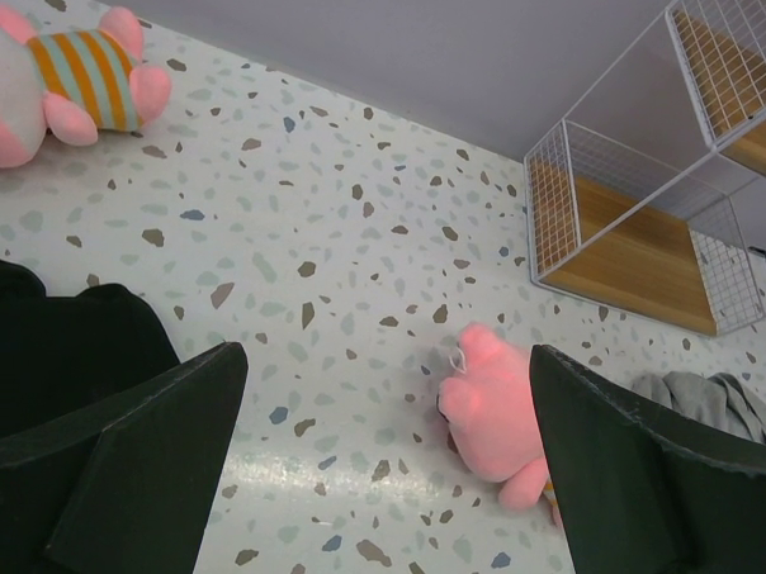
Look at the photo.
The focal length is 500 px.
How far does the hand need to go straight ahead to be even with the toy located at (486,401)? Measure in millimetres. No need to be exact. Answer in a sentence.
The along-axis distance from the fingertips to the toy located at (486,401) works out to 103 mm.

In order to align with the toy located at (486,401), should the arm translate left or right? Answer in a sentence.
Relative to the gripper, the toy located at (486,401) is on the right.

